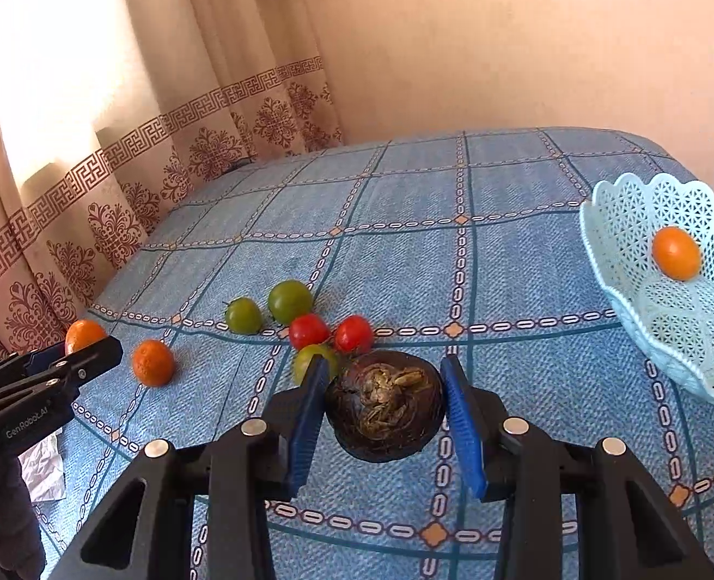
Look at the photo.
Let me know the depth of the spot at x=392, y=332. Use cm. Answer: The distance between the camera and the spot at x=392, y=332 comes out to 22.5 centimeters.
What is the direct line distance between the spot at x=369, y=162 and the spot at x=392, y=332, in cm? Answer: The spot at x=369, y=162 and the spot at x=392, y=332 are 32.1 centimeters apart.
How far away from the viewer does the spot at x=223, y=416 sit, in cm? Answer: As far as I can tell, the spot at x=223, y=416 is 20.8 centimeters from the camera.
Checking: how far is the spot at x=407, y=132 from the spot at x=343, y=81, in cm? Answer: The direct distance between the spot at x=407, y=132 and the spot at x=343, y=81 works out to 29.5 centimeters.
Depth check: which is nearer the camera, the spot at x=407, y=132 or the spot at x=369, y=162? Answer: Between the spot at x=407, y=132 and the spot at x=369, y=162, the one that comes first in depth is the spot at x=369, y=162.
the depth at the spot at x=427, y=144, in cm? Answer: Measured from the camera, the spot at x=427, y=144 is 47.3 centimeters away.
